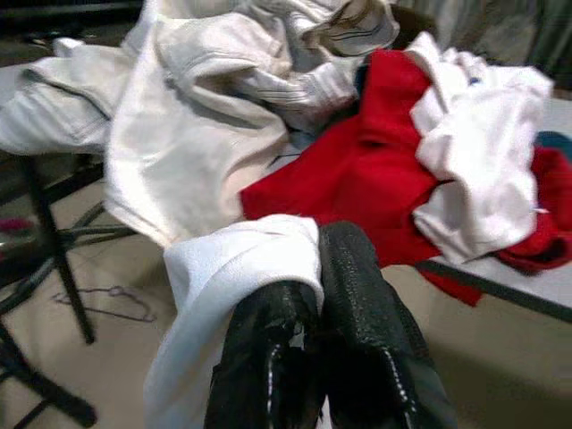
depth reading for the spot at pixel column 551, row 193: 14 in.
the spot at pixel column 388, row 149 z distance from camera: 14 in.
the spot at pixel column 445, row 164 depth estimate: 13 in.
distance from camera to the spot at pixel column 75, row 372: 35 in.
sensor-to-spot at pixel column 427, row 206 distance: 13 in.
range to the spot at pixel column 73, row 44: 19 in.
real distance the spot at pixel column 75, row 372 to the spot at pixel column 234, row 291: 42 in.
